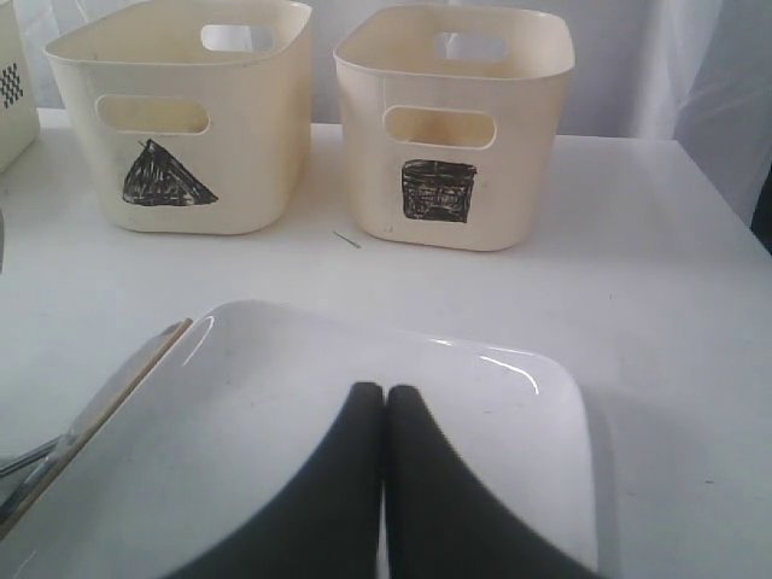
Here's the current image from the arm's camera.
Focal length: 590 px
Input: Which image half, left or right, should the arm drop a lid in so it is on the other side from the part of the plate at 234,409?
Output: Right
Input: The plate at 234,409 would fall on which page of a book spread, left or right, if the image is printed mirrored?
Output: Right
